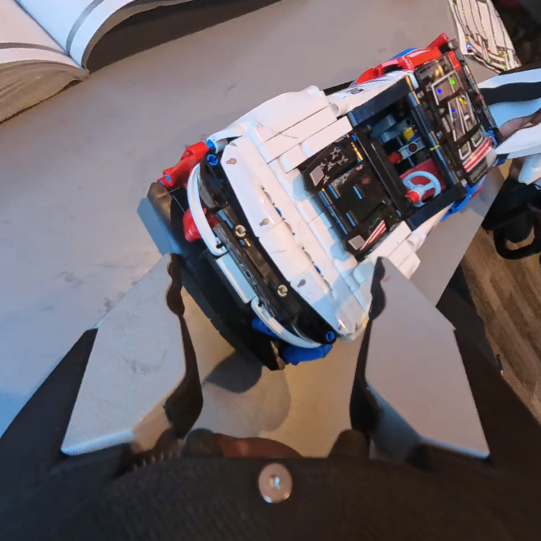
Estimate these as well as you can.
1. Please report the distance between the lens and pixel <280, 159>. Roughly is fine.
Roughly 0.14 metres from the viewpoint.
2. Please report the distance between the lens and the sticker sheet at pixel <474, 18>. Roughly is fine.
Roughly 0.42 metres from the viewpoint.
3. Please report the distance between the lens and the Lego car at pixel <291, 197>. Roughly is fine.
Roughly 0.14 metres from the viewpoint.
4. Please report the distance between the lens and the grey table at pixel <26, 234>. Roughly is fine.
Roughly 0.13 metres from the viewpoint.
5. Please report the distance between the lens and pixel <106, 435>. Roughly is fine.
Roughly 0.06 metres from the viewpoint.
